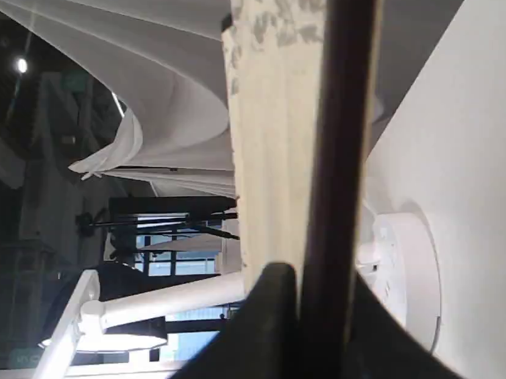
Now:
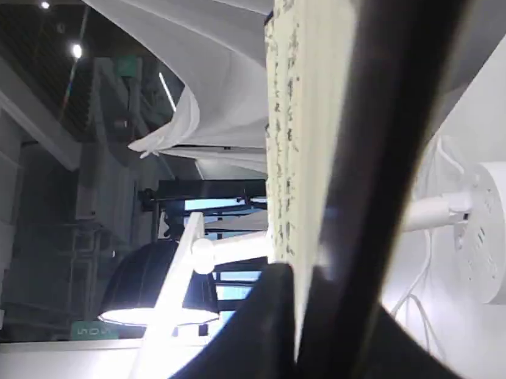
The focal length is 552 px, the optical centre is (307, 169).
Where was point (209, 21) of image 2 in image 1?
[149, 43]
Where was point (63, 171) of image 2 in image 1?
[6, 189]
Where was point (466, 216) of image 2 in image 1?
[374, 267]
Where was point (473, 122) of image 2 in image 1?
[387, 167]
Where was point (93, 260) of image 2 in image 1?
[38, 282]
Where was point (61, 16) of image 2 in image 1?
[4, 30]
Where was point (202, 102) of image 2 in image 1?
[145, 124]
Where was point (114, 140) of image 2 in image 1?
[62, 157]
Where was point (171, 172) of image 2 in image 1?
[123, 189]
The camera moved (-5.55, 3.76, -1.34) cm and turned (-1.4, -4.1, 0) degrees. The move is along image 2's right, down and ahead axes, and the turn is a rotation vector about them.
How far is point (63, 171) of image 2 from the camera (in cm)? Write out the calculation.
Match in image 1: (6, 189)
Lens distortion: small
Corrected for the turn = (6, 189) rotated by (1.4, 4.1, 0) degrees = (56, 175)
Disparity in x = 56 - 63 = -7 px, too small to triangulate
Depth ≈ 458.9 cm
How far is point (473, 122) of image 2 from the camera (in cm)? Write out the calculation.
Match in image 1: (387, 167)
Lens distortion: small
Corrected for the turn = (387, 167) rotated by (1.4, 4.1, 0) degrees = (428, 153)
Disparity in x = 428 - 473 = -45 px
Pixels from centre = 428 - 307 = 121 px
Depth = (focal length · move right - pixels from centre · move ahead) / disparity = (552 · (-5.55) - 121 · (-1.34)) / (-45) = (-3063.6 - (-162.14)) / (-45) = -2901.46 / (-45) = 64.5 cm
